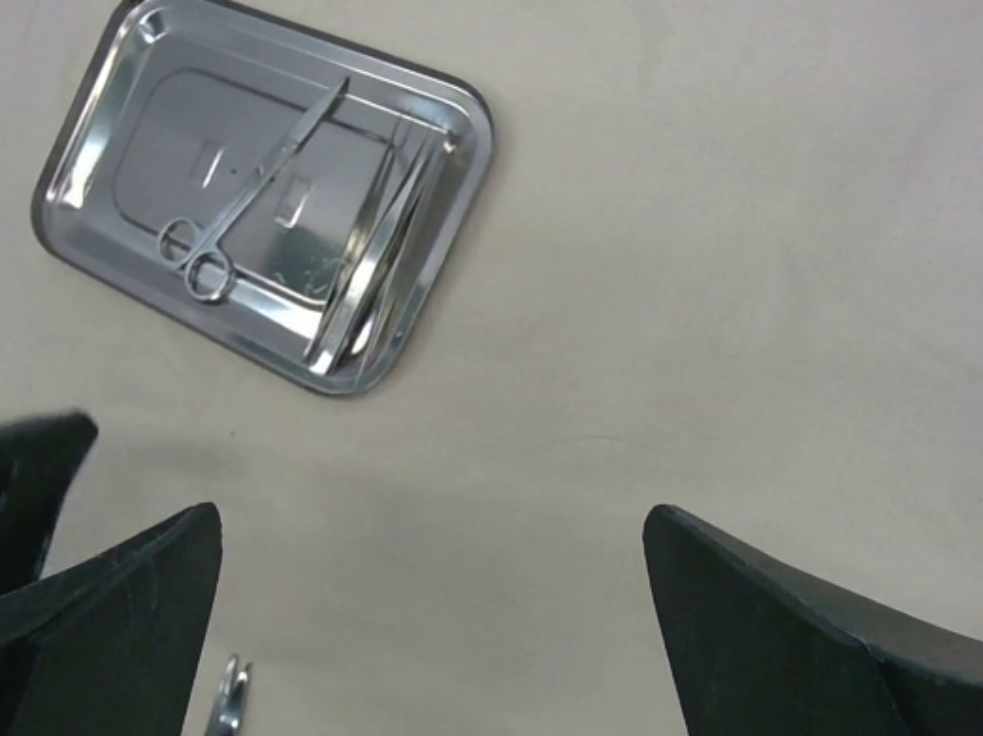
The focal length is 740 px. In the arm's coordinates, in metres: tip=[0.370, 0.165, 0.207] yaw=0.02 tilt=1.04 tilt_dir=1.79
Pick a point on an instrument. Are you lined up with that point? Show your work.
Instrument: pixel (179, 234)
Going straight down, the gripper lands at: (571, 528)
Gap right in the image ~ -0.205 m
Gap up in the image ~ 0.158 m
Image right, in the arm's axes = (cos(yaw), sin(yaw)) = (cos(0.02), sin(0.02)) = (1.000, 0.020)
Image up, in the arm's axes = (-sin(yaw), cos(yaw)) = (-0.020, 1.000)
Move = gap right * image right + gap up * image up = -0.205 * (1.000, 0.020) + 0.158 * (-0.020, 1.000) = (-0.208, 0.154) m
New position = tip + move = (0.370, 0.165) + (-0.208, 0.154) = (0.162, 0.319) m
Length of the move = sqrt((-0.208)**2 + 0.154**2) = 0.259 m
Lined up (within 0.02 m)? 0.259 >= 0.02, so no
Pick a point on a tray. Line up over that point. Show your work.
Tray: pixel (194, 83)
Going straight down, the gripper lands at: (571, 528)
Gap right in the image ~ -0.197 m
Gap up in the image ~ 0.242 m
Image right, in the arm's axes = (cos(yaw), sin(yaw)) = (cos(0.02), sin(0.02)) = (1.000, 0.020)
Image up, in the arm's axes = (-sin(yaw), cos(yaw)) = (-0.020, 1.000)
Move = gap right * image right + gap up * image up = -0.197 * (1.000, 0.020) + 0.242 * (-0.020, 1.000) = (-0.202, 0.238) m
New position = tip + move = (0.370, 0.165) + (-0.202, 0.238) = (0.168, 0.403) m
Length of the move = sqrt((-0.202)**2 + 0.238**2) = 0.312 m
Already lined up (within 0.02 m)? 0.312 >= 0.02, so no
